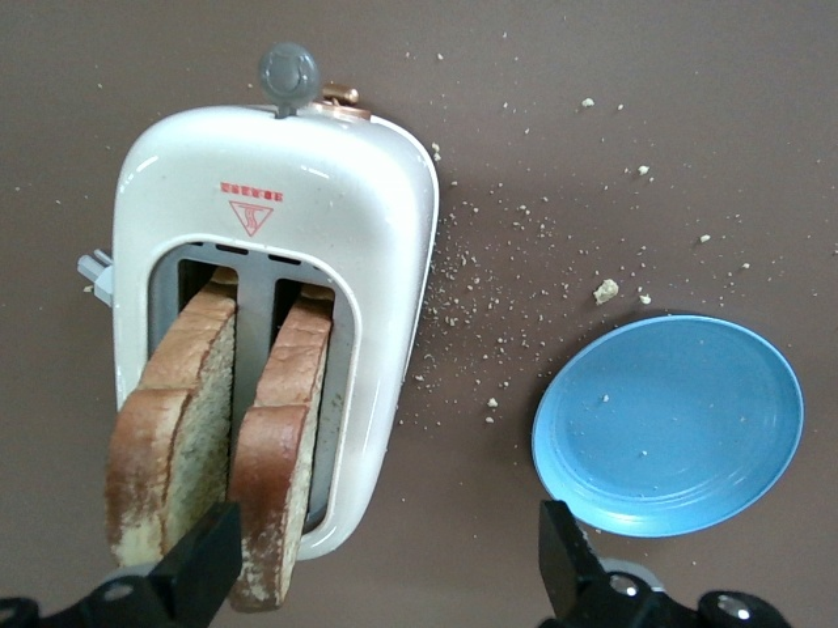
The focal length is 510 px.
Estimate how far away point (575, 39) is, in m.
0.309
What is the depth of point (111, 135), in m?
0.342
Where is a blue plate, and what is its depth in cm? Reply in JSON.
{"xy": [671, 424], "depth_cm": 39.8}
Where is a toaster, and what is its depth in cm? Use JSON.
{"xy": [304, 189], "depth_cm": 19.1}
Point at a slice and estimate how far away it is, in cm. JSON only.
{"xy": [271, 465], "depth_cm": 15.9}
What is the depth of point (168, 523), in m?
0.173
